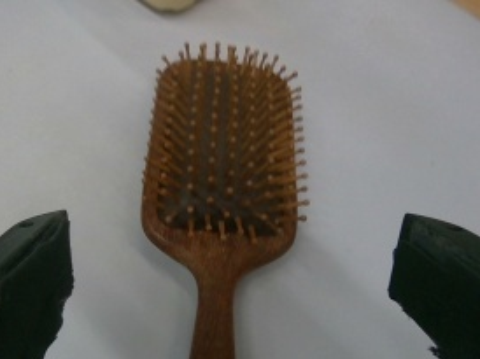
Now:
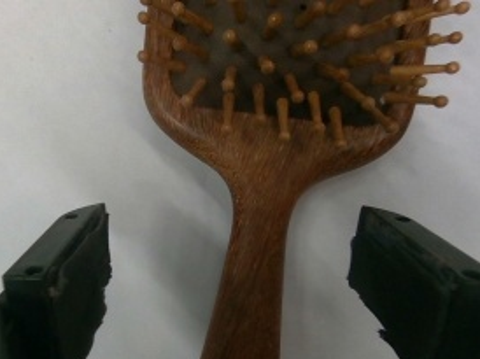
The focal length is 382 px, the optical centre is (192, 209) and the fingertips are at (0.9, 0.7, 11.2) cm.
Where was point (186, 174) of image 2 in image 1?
[166, 275]
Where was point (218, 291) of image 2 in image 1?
[190, 344]
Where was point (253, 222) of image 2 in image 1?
[211, 294]
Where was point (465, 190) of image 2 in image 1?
[342, 278]
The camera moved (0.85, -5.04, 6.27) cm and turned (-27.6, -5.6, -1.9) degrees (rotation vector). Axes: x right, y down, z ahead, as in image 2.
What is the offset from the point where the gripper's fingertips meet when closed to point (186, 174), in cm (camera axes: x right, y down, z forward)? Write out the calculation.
Match in image 1: (166, 275)
Lens distortion: small
Without the rotation = (166, 275) rotated by (27.6, 5.6, 1.9) degrees = (205, 86)
Disparity in y = 86 - 174 = -88 px
Pixels from centre = 86 - 209 = -123 px
Depth = (focal length · move down - pixels from centre · move ahead) / disparity = (382 · (-5.04) - (-123) · 6.27) / (-88) = (-1925.28 - (-771.21)) / (-88) = -1154.07 / (-88) = 13.1 cm
Right of the camera = (x - centre x) · depth / focal length = (186 - 192) · 13.1 / 382 = -0.2 cm
Down from the camera = (y - centre y) · depth / focal length = (174 - 209) · 13.1 / 382 = -1.2 cm
From the fingertips = (right, down, depth) - fingertips = (-0.2, -1.2, 13.1) - (0.9, 0.7, 11.2) = (-1.1, -1.9, 1.9) cm
Between the fingers? no
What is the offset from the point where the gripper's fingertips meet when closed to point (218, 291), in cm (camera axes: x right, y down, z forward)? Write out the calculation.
Match in image 1: (190, 344)
Lens distortion: small
Without the rotation = (190, 344) rotated by (27.6, 5.6, 1.9) degrees = (226, 155)
Disparity in y = 155 - 291 = -136 px
Pixels from centre = 155 - 209 = -54 px
Depth = (focal length · move down - pixels from centre · move ahead) / disparity = (382 · (-5.04) - (-54) · 6.27) / (-136) = (-1925.28 - (-338.58)) / (-136) = -1586.7 / (-136) = 11.7 cm
Right of the camera = (x - centre x) · depth / focal length = (218 - 192) · 11.7 / 382 = 0.8 cm
Down from the camera = (y - centre y) · depth / focal length = (291 - 209) · 11.7 / 382 = 2.5 cm
From the fingertips = (right, down, depth) - fingertips = (0.8, 2.5, 11.7) - (0.9, 0.7, 11.2) = (-0.1, 1.8, 0.5) cm
Between the fingers? no
